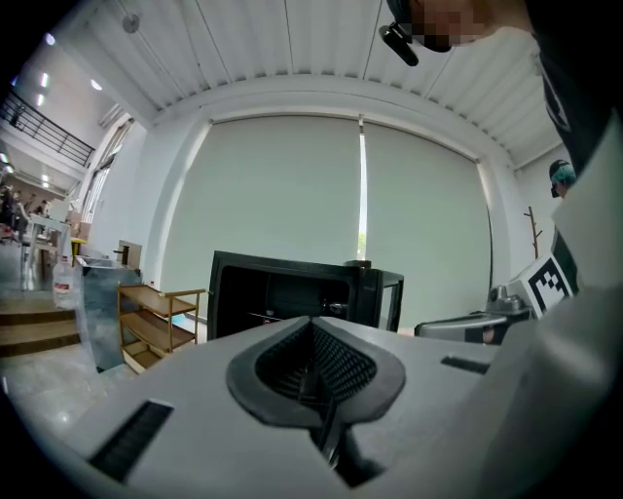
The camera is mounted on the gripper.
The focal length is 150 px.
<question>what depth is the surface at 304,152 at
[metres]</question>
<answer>1.251 metres</answer>
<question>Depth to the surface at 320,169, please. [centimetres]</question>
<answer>122.2 centimetres</answer>
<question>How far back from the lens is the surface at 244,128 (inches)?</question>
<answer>52.1 inches</answer>
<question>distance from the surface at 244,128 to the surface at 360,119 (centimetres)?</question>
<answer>131.0 centimetres</answer>
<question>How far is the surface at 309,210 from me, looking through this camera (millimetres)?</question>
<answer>1167 millimetres</answer>
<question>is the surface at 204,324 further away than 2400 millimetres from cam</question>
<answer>no</answer>
